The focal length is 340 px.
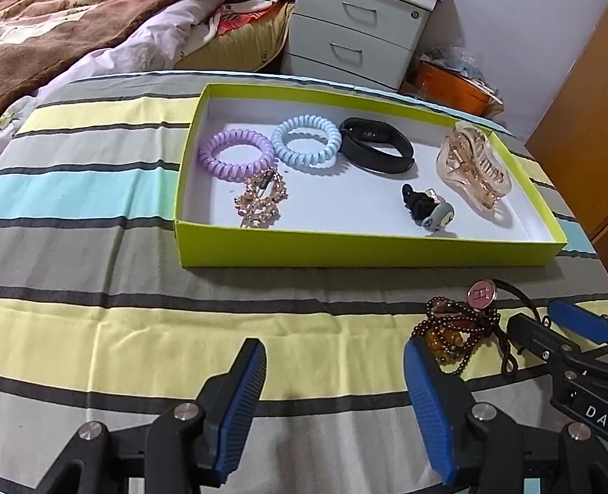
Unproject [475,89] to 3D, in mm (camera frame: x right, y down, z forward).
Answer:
(614, -589, 1033)

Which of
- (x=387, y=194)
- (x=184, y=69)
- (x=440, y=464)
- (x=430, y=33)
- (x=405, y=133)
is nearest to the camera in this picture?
(x=440, y=464)

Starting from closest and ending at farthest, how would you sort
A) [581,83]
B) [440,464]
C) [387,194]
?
1. [440,464]
2. [387,194]
3. [581,83]

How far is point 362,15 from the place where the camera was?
0.802m

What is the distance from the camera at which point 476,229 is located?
240mm

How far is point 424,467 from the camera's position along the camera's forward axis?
13.0 cm

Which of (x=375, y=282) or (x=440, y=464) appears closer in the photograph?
(x=440, y=464)

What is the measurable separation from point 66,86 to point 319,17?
2.703 ft

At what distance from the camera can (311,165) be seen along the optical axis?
0.242 m

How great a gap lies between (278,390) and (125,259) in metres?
0.107

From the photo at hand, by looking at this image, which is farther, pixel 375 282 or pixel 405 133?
pixel 405 133

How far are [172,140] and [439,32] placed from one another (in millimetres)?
1328

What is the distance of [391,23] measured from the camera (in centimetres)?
79.1

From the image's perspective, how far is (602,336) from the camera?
0.516 ft

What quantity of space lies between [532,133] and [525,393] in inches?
57.88

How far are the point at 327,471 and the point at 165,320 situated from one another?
0.103 metres

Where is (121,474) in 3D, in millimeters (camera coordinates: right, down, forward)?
(-50, 58, 64)

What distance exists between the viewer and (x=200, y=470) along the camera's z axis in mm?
63

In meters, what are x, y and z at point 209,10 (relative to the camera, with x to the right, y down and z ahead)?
(-0.256, -0.604, 0.690)

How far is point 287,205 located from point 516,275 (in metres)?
0.178

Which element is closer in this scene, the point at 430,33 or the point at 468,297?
the point at 468,297

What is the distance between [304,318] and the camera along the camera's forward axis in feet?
0.558

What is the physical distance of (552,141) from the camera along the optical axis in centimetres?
98.0
